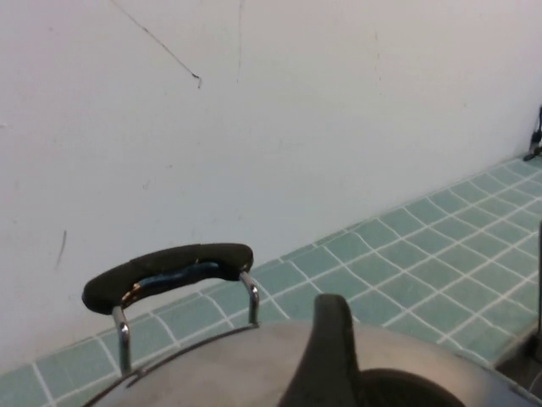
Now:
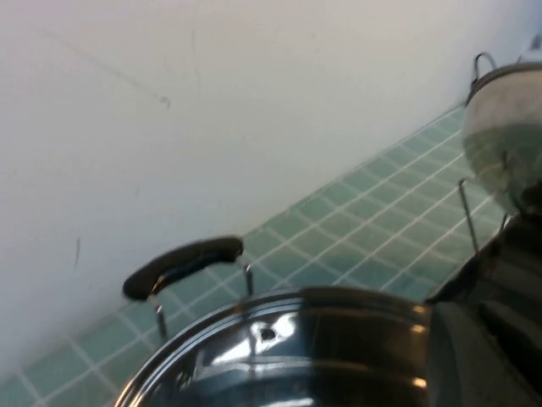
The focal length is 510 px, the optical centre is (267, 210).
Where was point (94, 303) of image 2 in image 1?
[69, 321]
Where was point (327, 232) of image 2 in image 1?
[357, 276]
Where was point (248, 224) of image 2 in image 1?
[267, 252]
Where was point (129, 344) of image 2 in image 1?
[101, 378]
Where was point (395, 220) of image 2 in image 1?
[438, 273]
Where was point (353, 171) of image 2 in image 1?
[394, 211]
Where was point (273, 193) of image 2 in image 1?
[302, 221]
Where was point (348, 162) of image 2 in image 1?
[390, 199]
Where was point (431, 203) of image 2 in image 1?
[482, 259]
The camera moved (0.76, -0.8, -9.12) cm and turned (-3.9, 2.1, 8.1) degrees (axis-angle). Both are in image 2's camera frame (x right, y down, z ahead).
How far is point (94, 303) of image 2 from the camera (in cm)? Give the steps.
Match in image 1: (69, 321)
Lens distortion: small
Without the rotation = (69, 321) rotated by (3.9, -2.1, -8.1) degrees = (66, 315)
Disparity in x = 66 − 94 = -28 px
Pixels from centre = 66 − 267 = -201 px
Depth = (focal length × move right − pixels from centre × move ahead) / disparity = (510 × 0.76 − (-201) × (-9.12)) / (-28) = (387.6 − 1833.12) / (-28) = -1445.52 / (-28) = 51.6 cm
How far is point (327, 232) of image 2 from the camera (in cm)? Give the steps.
Match in image 1: (357, 276)
Lens distortion: small
Without the rotation = (357, 276) rotated by (3.9, -2.1, -8.1) degrees = (343, 229)
Disparity in x = 343 − 327 = 16 px
Pixels from centre = 343 − 267 = 76 px
Depth = (focal length × move right − pixels from centre × move ahead) / disparity = (510 × 0.76 − 76 × (-9.12)) / 16 = (387.6 − (-693.12)) / 16 = 1080.72 / 16 = 67.5 cm
